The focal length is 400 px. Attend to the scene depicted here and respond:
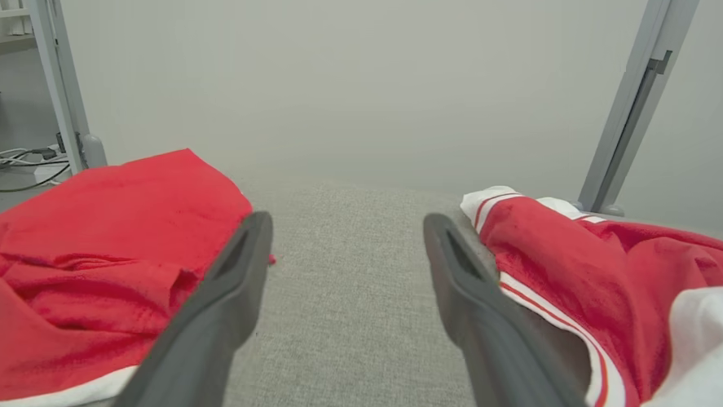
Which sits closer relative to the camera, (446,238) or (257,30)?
(446,238)

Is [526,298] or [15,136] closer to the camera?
[526,298]

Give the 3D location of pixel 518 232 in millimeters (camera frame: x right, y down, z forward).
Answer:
(113, 21, 288)

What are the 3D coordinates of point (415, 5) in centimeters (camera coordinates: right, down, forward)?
(8.1, -29.6, 59.1)

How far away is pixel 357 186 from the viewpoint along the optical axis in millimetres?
433

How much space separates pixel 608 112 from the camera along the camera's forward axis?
24.10 inches

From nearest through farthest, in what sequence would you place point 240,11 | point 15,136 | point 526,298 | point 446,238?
1. point 446,238
2. point 526,298
3. point 240,11
4. point 15,136

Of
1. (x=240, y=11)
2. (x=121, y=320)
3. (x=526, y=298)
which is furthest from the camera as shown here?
(x=240, y=11)

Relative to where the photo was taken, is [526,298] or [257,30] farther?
[257,30]

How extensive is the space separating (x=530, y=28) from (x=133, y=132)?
74.3 centimetres

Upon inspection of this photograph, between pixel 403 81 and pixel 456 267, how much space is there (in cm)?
60.1

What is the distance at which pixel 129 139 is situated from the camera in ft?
2.627

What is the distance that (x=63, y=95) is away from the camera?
87.5 centimetres

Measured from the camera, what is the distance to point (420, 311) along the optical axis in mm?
257

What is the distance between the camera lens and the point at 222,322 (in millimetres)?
74

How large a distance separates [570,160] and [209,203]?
588 millimetres

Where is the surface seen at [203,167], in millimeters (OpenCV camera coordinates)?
(-132, -30, 336)

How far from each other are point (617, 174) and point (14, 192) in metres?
1.415

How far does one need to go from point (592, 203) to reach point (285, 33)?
0.589 meters

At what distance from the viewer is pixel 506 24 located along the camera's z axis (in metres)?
0.580

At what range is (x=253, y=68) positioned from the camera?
2.234 feet

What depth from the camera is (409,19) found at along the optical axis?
0.601m

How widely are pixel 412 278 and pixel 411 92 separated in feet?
1.430
